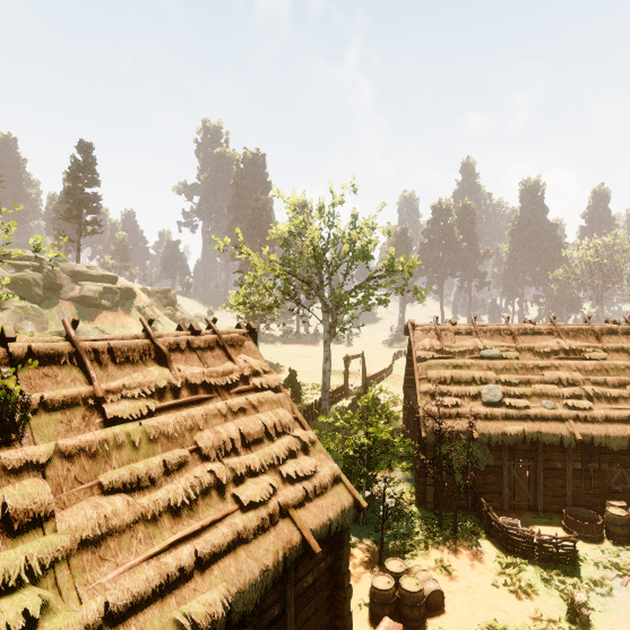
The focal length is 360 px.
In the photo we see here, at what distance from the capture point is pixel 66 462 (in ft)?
21.4

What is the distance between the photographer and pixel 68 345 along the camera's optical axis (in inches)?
315

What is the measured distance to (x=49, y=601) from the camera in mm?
5168

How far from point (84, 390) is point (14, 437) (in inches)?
52.8

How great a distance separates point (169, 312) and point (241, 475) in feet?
167

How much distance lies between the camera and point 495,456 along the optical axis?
15.0m

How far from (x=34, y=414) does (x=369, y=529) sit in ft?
40.4

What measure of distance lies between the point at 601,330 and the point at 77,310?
1860 inches

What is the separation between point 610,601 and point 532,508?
15.8ft

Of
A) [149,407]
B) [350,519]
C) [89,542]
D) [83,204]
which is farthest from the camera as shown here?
[83,204]

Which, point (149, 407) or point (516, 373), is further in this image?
point (516, 373)

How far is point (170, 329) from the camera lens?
5122 centimetres

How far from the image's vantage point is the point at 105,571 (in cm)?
573

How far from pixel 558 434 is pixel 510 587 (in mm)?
6439

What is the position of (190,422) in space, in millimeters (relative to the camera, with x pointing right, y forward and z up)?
(-2788, 8320, -2442)

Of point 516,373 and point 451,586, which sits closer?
point 451,586

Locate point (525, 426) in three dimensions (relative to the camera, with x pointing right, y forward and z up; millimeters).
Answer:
(8761, 14536, -4671)

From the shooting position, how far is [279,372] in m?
43.6

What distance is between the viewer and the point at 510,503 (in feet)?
49.2

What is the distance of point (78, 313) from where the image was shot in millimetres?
41434

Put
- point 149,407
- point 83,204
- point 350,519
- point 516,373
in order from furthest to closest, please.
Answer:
point 83,204 > point 516,373 > point 350,519 > point 149,407

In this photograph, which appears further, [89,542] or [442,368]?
[442,368]

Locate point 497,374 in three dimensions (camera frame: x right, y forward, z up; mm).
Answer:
(8599, 16565, -2845)
